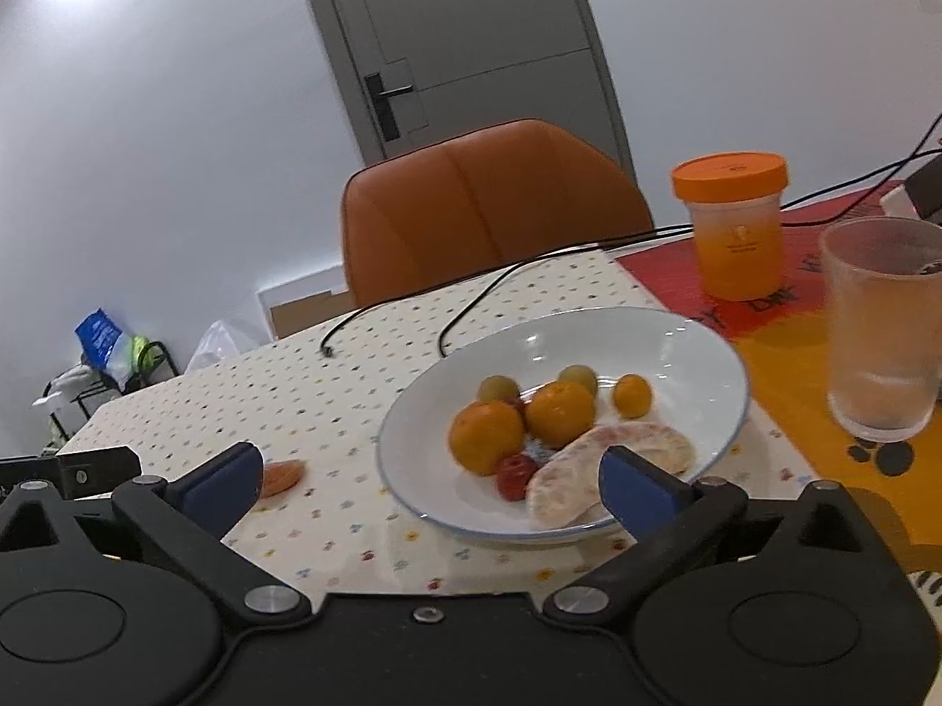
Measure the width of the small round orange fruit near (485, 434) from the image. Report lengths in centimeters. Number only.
4.2

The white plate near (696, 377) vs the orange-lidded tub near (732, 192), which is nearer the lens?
white plate

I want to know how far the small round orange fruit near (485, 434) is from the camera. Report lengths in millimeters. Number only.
275

